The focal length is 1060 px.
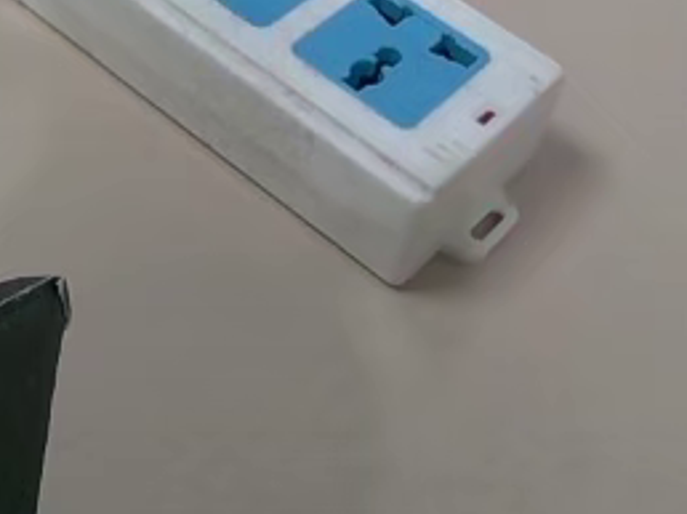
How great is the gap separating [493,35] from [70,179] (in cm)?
10.2

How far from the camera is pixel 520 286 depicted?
0.240m

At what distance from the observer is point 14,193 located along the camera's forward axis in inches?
9.24

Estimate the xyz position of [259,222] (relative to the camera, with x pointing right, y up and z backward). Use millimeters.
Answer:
(-19, 8, -240)

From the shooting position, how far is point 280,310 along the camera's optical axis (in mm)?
227

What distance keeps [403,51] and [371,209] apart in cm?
3.7

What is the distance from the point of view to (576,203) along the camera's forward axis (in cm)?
25.7

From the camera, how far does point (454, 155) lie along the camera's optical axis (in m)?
0.216

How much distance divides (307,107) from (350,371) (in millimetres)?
56

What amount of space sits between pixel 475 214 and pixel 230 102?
0.060m

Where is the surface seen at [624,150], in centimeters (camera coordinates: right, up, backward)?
(7.1, 2.7, -27.0)

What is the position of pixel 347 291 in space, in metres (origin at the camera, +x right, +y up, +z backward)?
(0.001, -0.007, -0.233)

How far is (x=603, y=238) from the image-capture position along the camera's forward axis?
25.2 cm

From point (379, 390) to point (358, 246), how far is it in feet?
0.108

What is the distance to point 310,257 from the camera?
23.7 centimetres

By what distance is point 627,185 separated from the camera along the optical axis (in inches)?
10.37

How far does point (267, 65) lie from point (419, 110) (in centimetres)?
3.4

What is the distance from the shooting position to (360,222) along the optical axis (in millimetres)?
226
